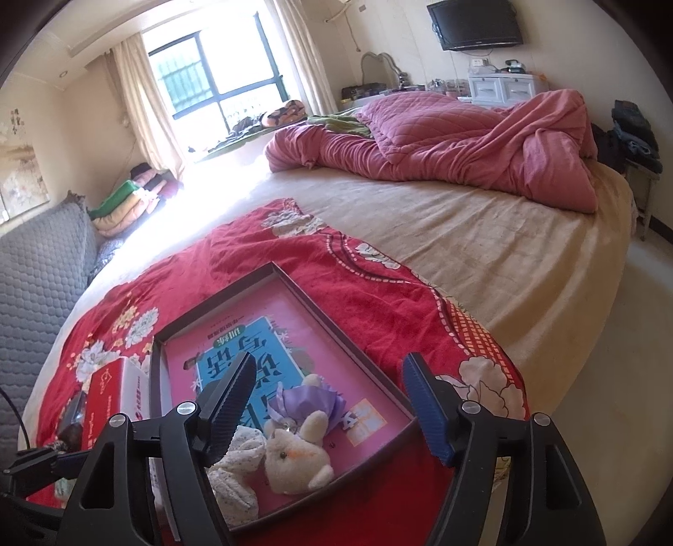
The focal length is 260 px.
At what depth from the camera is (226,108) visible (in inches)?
105.50

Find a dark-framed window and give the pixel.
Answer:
[219, 71]

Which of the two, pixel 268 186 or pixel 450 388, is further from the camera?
pixel 268 186

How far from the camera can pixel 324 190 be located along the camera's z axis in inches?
26.88

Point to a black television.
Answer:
(475,21)

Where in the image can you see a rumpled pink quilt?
(454,142)

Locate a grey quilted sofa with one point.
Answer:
[38, 269]

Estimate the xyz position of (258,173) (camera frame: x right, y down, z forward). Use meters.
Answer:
(-0.394, -0.615, 1.262)

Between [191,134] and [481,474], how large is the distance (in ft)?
12.454

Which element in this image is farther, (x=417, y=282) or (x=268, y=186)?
(x=268, y=186)

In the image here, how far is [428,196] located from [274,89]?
3.636 meters

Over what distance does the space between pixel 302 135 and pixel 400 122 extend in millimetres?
419

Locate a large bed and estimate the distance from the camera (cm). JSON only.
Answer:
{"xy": [504, 261], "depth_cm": 27.9}

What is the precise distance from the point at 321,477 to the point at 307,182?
80.1 centimetres

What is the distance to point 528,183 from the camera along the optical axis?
350 millimetres

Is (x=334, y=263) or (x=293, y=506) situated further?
(x=334, y=263)

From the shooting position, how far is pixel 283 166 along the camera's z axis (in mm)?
1037

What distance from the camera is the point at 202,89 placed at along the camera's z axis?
2.376 metres

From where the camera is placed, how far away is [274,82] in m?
2.735

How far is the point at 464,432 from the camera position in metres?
0.064

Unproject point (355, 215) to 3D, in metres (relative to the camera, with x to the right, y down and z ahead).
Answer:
(0.047, -0.143, 0.497)

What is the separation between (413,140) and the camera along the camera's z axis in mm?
549
